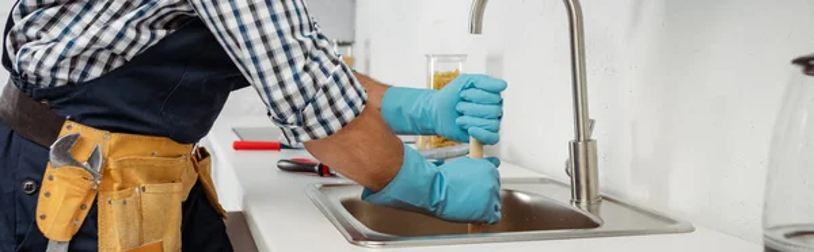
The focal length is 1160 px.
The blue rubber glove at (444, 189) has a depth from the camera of five feet.
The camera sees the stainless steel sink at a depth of six feet.
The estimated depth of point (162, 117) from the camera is five feet.
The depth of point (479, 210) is five feet.
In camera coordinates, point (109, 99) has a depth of five feet.
